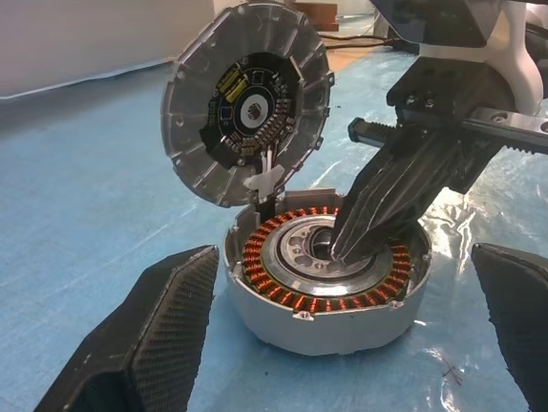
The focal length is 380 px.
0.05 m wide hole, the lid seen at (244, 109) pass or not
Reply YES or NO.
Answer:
NO
